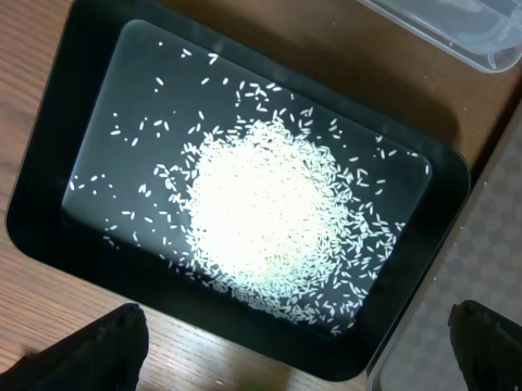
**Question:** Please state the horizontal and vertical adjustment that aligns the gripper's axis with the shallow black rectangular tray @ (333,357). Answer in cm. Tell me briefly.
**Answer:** Move the gripper 3 centimeters right and 16 centimeters down.

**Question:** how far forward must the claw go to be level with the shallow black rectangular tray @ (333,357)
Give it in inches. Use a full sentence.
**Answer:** Along where the gripper points, the separation between its tips and the shallow black rectangular tray @ (333,357) is 5 inches.

